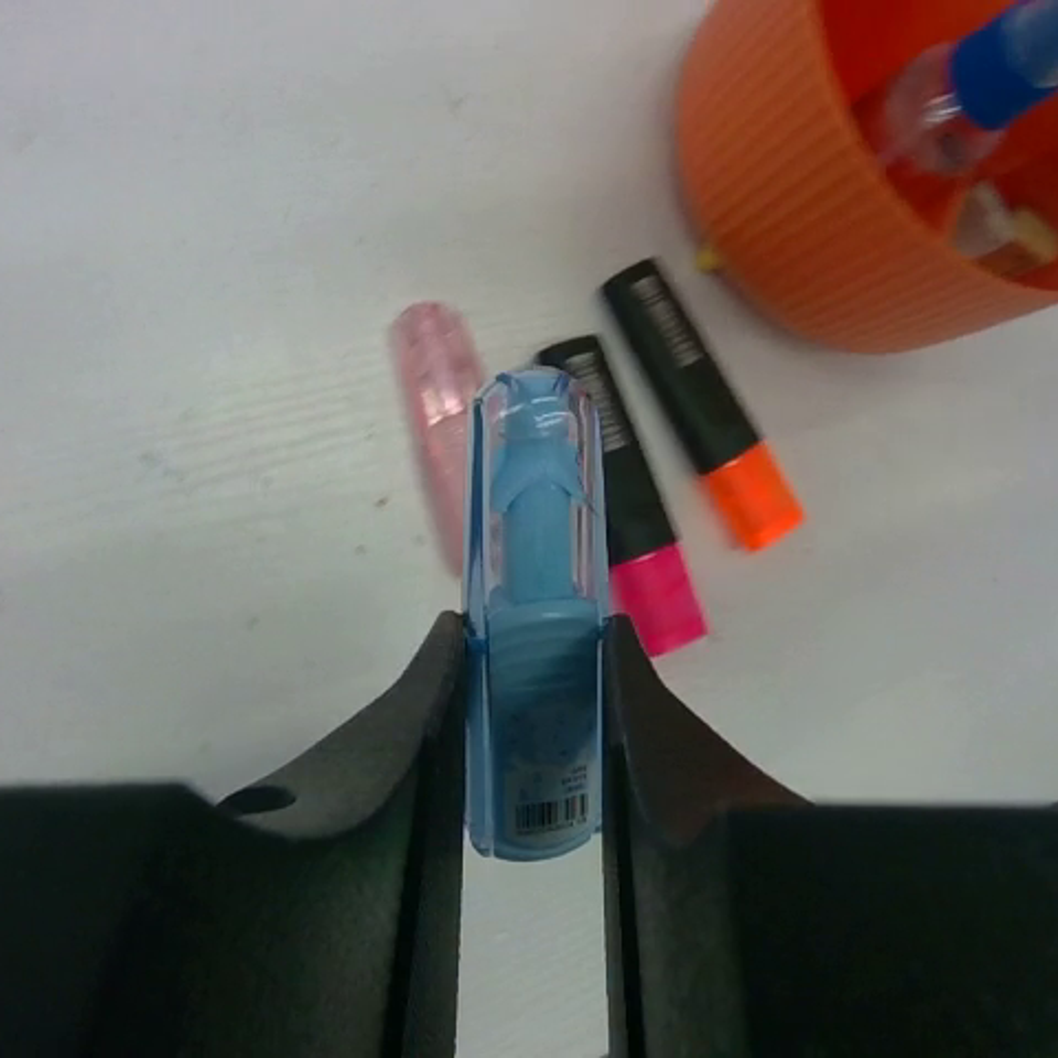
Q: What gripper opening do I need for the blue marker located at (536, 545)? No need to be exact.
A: 22 millimetres.
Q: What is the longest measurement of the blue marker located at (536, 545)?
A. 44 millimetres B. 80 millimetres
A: B. 80 millimetres
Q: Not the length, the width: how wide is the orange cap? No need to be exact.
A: 24 millimetres.
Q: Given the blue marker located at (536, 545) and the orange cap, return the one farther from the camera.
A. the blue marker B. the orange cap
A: B. the orange cap
